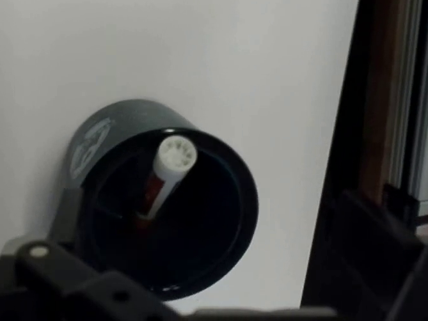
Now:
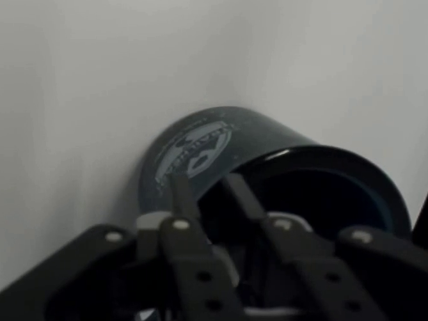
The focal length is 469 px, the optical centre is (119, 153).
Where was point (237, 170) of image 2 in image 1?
moved
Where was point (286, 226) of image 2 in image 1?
on the gripper
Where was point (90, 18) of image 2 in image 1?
[24, 56]
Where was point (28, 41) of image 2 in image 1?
out of view
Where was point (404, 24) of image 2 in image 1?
[278, 14]
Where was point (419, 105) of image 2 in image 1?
[305, 75]
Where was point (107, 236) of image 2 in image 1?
on the gripper
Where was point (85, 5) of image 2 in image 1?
[18, 47]
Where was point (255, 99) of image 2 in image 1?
[168, 94]
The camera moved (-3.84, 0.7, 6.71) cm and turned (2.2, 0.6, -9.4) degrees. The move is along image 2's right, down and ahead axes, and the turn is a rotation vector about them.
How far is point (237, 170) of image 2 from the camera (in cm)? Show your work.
Match in image 1: it moved, so can't triangulate
Depth ≈ 17.4 cm
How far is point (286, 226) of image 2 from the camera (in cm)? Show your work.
Match in image 1: it moves with the camera, so can't triangulate
Depth ≈ 12.7 cm
